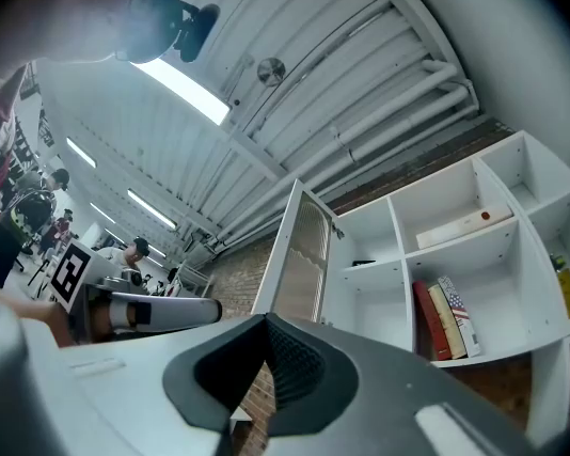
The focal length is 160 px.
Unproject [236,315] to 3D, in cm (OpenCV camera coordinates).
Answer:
(-50.9, 93.9, 153.8)

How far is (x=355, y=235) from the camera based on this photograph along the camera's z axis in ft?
2.93

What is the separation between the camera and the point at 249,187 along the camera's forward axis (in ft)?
7.09

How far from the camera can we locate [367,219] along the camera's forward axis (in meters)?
0.79

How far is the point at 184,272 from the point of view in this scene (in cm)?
247.6

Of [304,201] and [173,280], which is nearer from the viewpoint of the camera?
[304,201]

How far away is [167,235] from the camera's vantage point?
12.345 feet

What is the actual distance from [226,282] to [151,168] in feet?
7.77

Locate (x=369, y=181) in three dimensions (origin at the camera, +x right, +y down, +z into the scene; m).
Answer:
(0.731, -0.406, 1.308)

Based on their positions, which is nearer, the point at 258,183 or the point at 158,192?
the point at 258,183

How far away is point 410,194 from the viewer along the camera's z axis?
63.4cm

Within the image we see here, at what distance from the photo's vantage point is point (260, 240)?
2.25 m

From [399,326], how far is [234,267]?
2281mm

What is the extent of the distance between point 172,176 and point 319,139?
91.28 inches

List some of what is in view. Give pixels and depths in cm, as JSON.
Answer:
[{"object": "door", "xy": [294, 257], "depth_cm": 53.2}]

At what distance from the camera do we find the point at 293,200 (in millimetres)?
644

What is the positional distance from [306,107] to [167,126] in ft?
5.69

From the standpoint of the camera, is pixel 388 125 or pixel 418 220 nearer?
pixel 418 220
